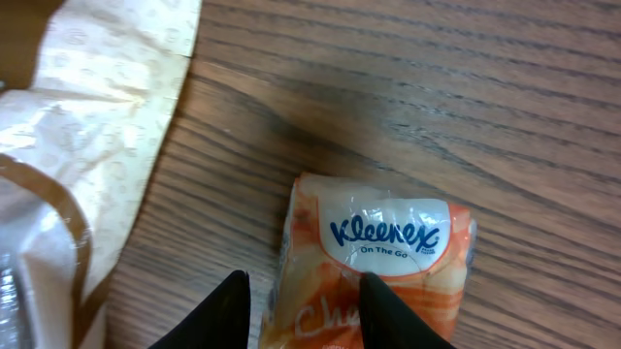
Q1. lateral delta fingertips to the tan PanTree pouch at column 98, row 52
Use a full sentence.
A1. To be in line with the tan PanTree pouch at column 98, row 52, the fingertips should slide 6.7 cm left.

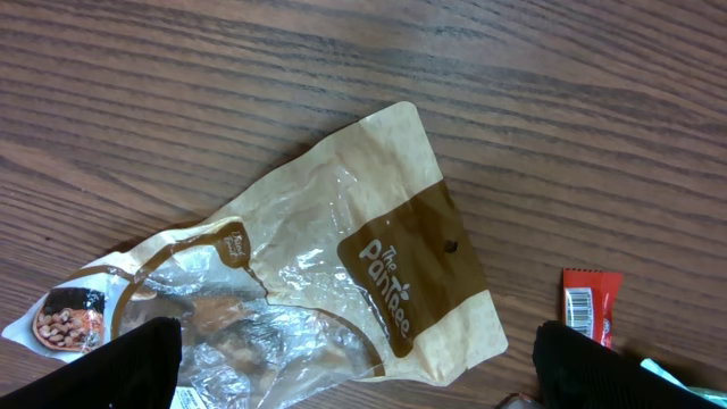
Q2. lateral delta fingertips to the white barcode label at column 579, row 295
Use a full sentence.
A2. To be in line with the white barcode label at column 579, row 295, the fingertips should slide 11.8 cm right.

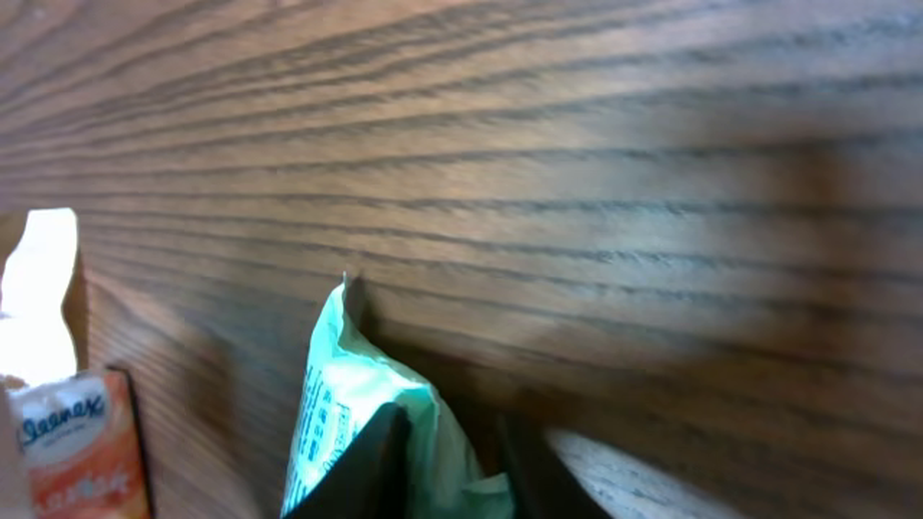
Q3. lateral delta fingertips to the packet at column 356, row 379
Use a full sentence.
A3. To be in line with the packet at column 356, row 379, the fingertips should slide 2.1 cm left.

